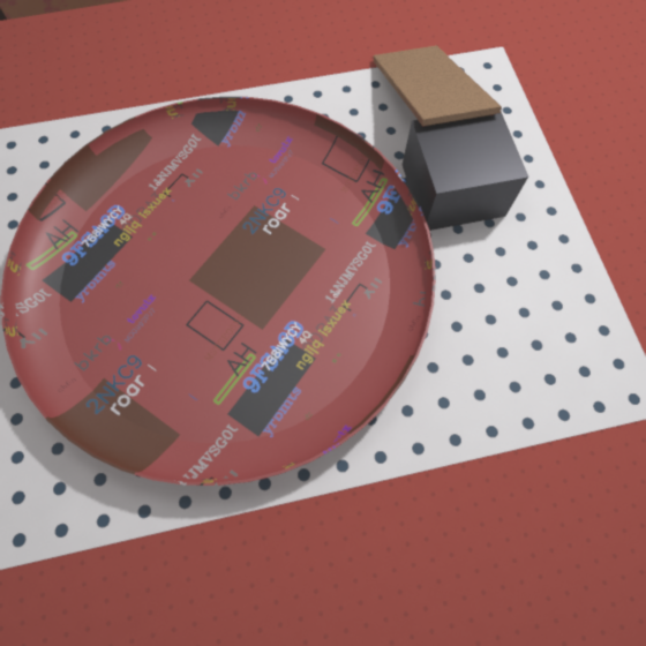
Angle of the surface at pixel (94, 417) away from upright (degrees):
64
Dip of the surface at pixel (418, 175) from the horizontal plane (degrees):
90
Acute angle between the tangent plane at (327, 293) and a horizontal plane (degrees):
0
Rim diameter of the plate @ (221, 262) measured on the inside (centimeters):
27.6
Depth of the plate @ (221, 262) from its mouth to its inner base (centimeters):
2.2
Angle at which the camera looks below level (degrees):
68
